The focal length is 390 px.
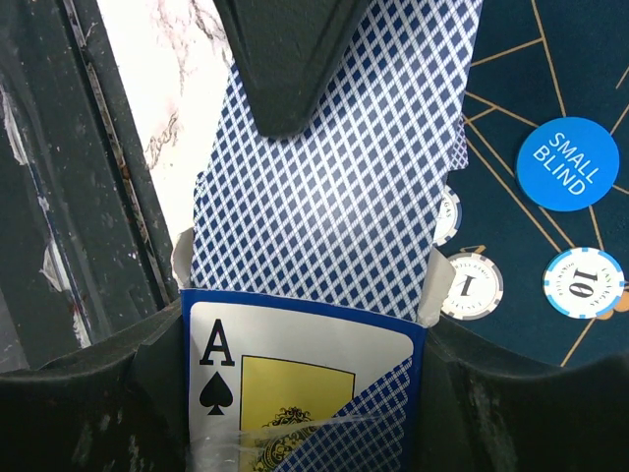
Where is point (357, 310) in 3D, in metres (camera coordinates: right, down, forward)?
(0.010, 0.018, 0.095)

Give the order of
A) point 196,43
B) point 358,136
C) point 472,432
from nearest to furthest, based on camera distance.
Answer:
point 472,432
point 358,136
point 196,43

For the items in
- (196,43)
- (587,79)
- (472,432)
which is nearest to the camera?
(472,432)

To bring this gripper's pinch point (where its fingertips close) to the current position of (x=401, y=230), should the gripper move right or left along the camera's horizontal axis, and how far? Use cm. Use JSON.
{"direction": "right", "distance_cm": 2.6}

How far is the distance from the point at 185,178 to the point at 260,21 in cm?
19.4

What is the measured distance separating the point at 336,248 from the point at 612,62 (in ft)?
0.68

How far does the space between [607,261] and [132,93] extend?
1.022ft

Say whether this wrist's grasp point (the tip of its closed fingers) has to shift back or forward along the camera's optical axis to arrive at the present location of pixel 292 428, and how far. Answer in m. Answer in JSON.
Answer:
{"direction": "back", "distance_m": 0.046}

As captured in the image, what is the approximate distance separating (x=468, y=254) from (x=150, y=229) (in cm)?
21.5

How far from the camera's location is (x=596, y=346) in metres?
0.21

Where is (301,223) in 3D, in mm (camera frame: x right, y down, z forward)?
(-4, -4, 95)

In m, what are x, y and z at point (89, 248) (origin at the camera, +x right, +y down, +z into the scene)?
(-0.168, 0.007, 0.282)

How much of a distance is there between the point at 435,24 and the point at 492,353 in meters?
0.07

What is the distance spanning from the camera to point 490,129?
0.21 m

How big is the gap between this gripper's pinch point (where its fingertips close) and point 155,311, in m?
0.17

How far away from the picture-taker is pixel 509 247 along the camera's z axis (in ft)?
0.72

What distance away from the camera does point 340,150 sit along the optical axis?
0.299 ft

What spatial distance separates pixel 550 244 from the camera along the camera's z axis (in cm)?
21.4

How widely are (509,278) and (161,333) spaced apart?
196 mm

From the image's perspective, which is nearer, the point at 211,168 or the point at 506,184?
the point at 211,168

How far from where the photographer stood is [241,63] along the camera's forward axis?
0.09m

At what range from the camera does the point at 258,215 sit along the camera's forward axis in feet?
0.32

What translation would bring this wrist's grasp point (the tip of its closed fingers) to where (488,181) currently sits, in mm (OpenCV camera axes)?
(103, -52, 69)

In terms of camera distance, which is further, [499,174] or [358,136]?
[499,174]

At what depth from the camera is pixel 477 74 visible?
214mm

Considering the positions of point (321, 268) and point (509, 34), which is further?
point (509, 34)

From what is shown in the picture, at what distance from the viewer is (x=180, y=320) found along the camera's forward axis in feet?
0.34
